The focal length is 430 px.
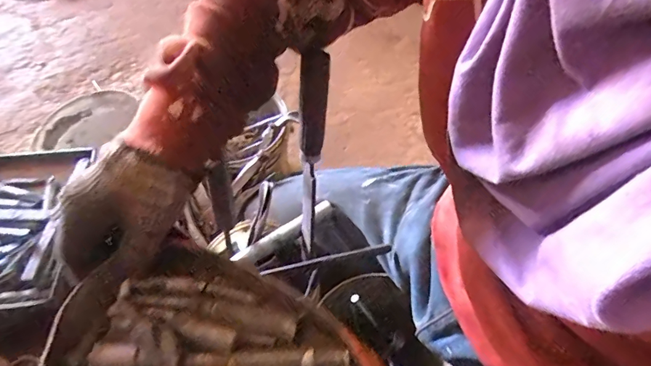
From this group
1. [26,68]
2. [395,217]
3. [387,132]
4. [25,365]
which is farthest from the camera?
[26,68]

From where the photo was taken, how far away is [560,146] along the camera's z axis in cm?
20.5

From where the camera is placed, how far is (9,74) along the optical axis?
102.8 cm

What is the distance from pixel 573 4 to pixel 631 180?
0.077m

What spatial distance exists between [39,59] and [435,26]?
1.092 metres

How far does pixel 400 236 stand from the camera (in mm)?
513

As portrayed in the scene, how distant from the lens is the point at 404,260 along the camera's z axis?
50.1cm

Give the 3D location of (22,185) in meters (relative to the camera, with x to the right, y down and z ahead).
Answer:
(-0.300, 0.002, 0.425)

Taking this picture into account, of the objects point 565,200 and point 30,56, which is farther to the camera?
point 30,56

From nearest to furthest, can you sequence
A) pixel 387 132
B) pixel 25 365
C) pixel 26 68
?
1. pixel 25 365
2. pixel 387 132
3. pixel 26 68

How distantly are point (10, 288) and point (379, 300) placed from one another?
1.281ft

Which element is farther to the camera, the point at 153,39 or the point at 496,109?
the point at 153,39

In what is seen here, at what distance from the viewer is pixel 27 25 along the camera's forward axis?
110.1cm

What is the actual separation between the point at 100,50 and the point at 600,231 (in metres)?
1.180

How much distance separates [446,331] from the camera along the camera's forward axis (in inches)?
16.54

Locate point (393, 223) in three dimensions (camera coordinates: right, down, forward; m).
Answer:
(0.086, 0.051, 0.549)

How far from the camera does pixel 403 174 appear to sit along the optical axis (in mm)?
582

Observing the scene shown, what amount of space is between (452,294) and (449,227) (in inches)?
2.88

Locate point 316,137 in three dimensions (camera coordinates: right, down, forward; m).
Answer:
(-0.009, -0.049, 0.469)

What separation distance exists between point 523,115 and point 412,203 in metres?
0.312

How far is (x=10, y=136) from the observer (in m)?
0.927

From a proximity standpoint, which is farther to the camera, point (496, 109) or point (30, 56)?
point (30, 56)

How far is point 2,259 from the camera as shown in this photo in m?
0.366
